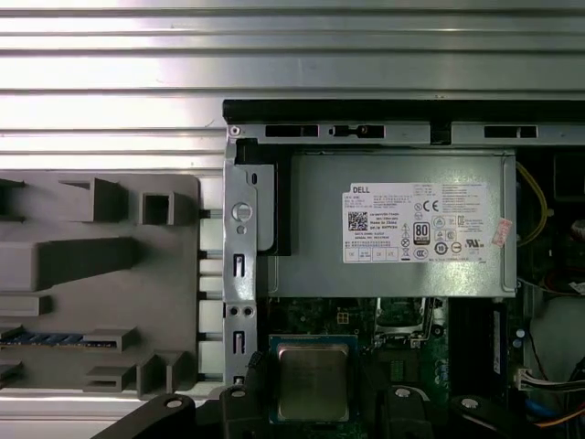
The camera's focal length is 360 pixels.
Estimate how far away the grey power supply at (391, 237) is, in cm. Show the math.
Physical size ~ 7.8 cm
Edges: (391, 151), (391, 296)
Apparent size = 296 - 151 = 145 px
Distance from the camera = focal length * physical size / apparent size = 360 * 7.8 / 145 = 19.4 cm
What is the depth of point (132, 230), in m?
0.347
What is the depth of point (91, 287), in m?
0.346
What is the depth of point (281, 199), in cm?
18.1
